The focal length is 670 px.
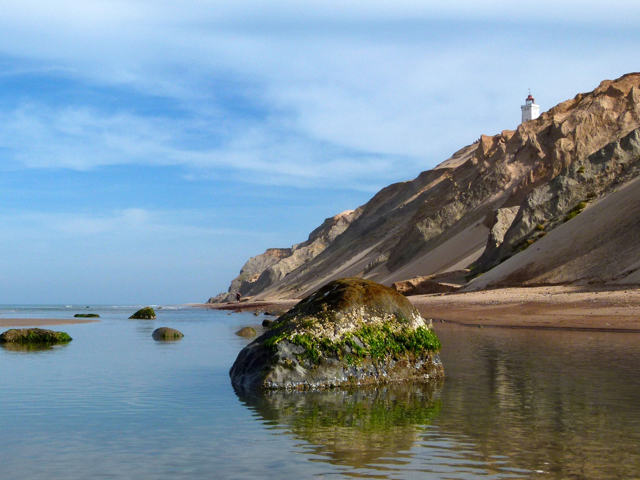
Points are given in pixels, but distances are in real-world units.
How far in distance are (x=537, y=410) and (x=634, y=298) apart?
66.1 ft

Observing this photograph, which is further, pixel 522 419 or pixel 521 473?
pixel 522 419

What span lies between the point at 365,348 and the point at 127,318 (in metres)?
40.9

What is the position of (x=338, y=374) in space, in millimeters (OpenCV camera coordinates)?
(344, 2461, 12179)

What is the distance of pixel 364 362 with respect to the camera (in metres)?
12.5

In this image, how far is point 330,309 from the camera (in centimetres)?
1285

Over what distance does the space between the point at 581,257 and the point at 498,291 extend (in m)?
5.79

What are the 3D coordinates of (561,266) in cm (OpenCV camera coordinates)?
(1486, 160, 4138)

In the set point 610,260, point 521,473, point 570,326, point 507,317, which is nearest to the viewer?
point 521,473

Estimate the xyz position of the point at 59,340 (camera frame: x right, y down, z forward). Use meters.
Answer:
(-9.14, 3.53, 23.26)

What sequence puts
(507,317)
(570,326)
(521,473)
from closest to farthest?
(521,473) < (570,326) < (507,317)

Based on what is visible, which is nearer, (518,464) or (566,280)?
(518,464)

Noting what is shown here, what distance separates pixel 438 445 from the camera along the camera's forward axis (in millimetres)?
7774

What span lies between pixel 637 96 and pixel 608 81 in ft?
28.0

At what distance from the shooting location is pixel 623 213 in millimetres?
43678

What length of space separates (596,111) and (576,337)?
54.2m

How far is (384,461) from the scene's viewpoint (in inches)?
277

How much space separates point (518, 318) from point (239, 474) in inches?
924

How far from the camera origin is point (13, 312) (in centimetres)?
7456

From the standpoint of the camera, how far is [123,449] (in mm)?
7662

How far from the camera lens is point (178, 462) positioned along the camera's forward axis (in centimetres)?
702

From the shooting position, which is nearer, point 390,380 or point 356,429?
point 356,429

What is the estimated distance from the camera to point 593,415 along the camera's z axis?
9.25 m
